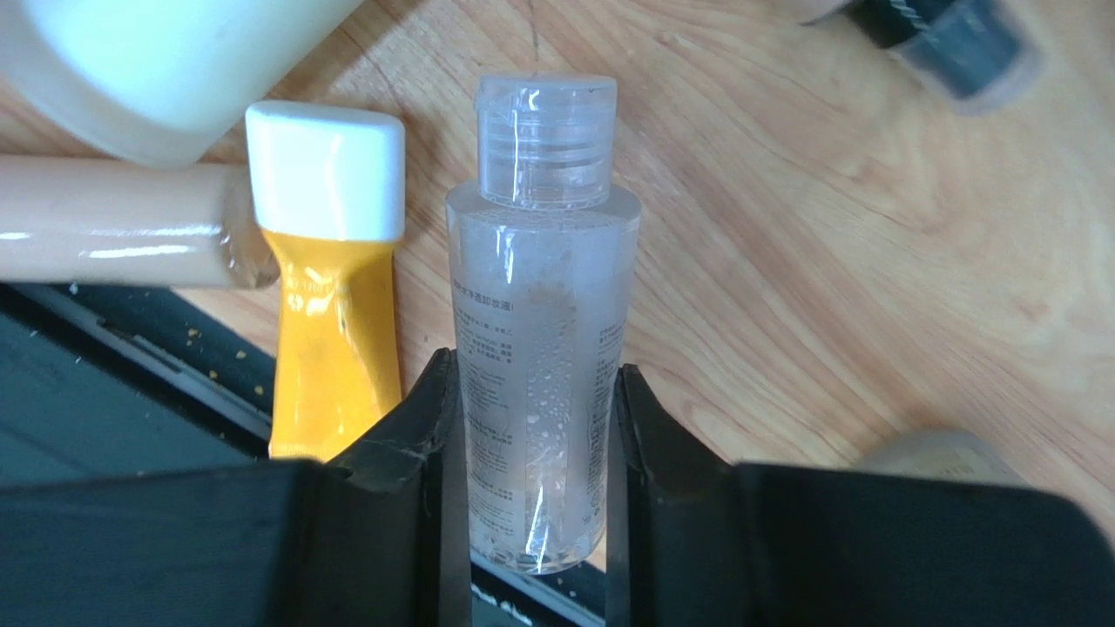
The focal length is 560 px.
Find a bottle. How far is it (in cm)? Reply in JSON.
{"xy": [543, 220], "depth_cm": 10.0}
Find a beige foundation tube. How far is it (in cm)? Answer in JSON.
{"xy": [118, 223], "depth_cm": 13.1}
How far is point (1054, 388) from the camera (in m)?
0.19
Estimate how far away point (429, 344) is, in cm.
17.5
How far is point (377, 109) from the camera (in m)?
0.15
